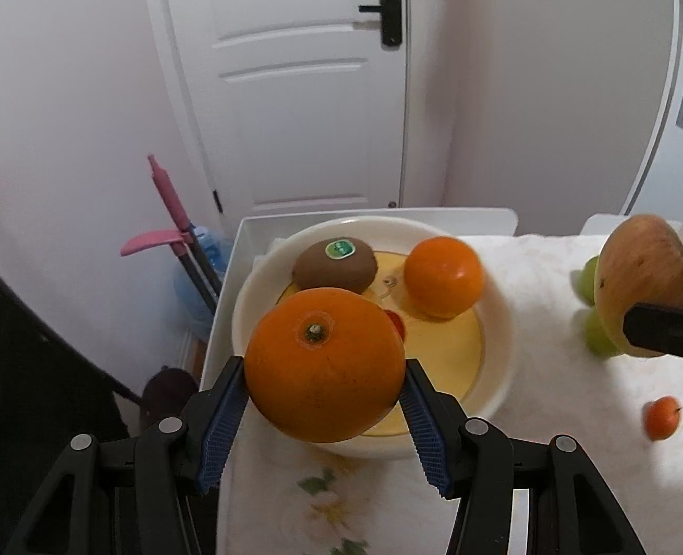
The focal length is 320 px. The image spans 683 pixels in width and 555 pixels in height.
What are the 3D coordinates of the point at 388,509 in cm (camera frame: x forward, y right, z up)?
(15.0, 2.9, -13.5)

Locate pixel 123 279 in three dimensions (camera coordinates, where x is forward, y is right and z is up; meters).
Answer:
(0.668, -0.543, -0.003)

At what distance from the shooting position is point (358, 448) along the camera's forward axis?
0.148 m

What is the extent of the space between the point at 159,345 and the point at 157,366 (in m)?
0.067

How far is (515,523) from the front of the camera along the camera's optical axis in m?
0.133

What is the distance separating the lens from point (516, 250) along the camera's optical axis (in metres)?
0.287

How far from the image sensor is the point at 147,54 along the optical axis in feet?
2.180

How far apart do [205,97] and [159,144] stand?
23.1cm

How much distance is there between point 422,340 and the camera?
0.223m

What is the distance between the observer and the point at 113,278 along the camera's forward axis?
0.629 m

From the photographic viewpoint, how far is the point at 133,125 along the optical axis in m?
0.675

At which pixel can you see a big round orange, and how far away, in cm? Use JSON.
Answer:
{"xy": [325, 364], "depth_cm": 8.7}

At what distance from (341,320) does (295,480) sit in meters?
0.129

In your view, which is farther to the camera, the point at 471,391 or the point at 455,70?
the point at 455,70

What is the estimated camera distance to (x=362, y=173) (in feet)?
3.876

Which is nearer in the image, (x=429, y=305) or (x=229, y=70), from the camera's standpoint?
(x=429, y=305)

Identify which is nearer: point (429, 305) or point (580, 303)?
point (429, 305)

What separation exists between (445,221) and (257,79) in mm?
908
